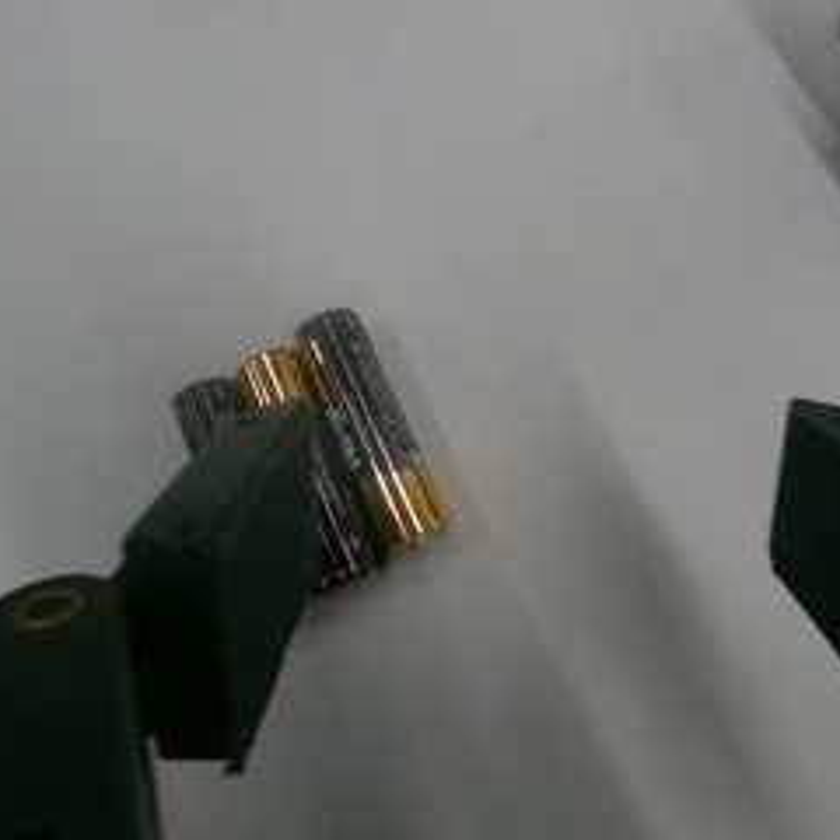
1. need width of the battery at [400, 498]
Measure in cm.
1.3 centimetres
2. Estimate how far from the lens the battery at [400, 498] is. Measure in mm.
142 millimetres
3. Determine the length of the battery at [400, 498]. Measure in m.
0.050 metres
